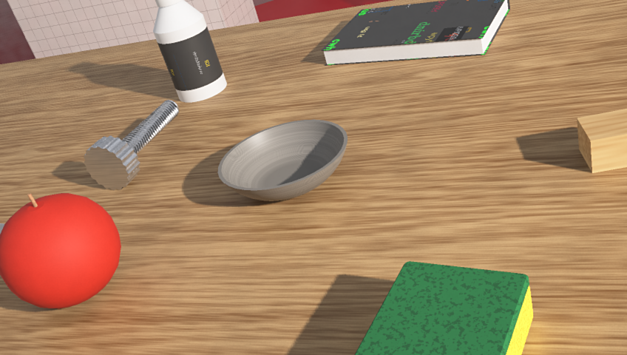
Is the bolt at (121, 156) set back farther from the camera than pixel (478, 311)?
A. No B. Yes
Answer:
B. Yes
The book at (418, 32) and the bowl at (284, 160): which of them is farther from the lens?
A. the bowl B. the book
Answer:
B. the book
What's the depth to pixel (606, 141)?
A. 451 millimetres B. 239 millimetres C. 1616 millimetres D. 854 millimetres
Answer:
A. 451 millimetres
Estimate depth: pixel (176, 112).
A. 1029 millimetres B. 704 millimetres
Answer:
B. 704 millimetres
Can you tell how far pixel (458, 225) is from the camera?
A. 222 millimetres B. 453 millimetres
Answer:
B. 453 millimetres
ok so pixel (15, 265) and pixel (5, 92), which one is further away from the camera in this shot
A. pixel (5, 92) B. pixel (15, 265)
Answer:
A. pixel (5, 92)
